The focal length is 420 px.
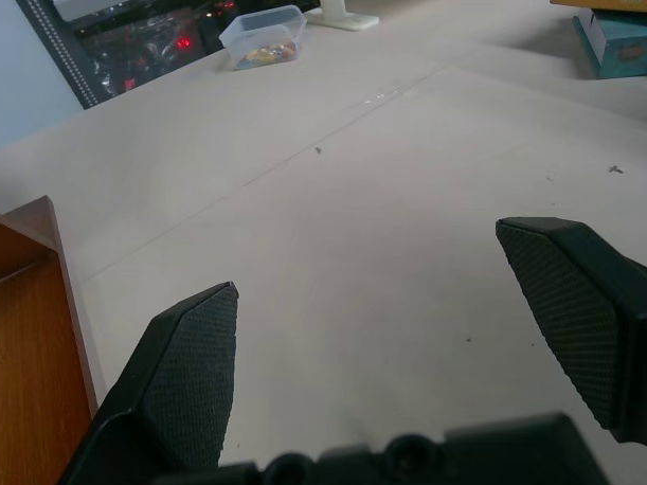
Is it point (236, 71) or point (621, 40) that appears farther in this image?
point (236, 71)

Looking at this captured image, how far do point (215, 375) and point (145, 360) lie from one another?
2.0cm

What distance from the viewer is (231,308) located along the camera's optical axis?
103 mm

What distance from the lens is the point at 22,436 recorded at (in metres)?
0.217

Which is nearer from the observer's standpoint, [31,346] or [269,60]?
[31,346]

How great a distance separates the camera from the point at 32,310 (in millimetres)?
285

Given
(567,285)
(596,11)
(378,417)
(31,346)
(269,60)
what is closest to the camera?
(567,285)

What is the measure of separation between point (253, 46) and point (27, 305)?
0.428 metres

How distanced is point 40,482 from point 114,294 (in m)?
0.123

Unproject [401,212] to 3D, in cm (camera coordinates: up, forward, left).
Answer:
(2.0, 27.8, -5.2)

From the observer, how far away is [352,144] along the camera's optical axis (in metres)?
0.366

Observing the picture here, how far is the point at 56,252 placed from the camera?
328mm

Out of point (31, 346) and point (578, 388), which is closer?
point (578, 388)

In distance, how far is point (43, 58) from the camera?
0.723 metres

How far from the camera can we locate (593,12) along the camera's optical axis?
1.269ft

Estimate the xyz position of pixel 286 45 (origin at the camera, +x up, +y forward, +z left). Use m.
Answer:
(0.260, 0.549, 0.049)

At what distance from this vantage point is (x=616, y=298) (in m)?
0.061

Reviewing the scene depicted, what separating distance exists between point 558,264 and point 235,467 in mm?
64

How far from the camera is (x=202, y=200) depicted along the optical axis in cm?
35.8

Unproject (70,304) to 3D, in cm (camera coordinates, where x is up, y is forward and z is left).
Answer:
(-4.3, 28.6, 17.5)

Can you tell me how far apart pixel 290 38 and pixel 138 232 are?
34.4 centimetres

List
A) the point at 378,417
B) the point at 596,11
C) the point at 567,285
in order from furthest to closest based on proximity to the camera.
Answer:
the point at 596,11 > the point at 378,417 > the point at 567,285

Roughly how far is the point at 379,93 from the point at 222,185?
0.614 feet
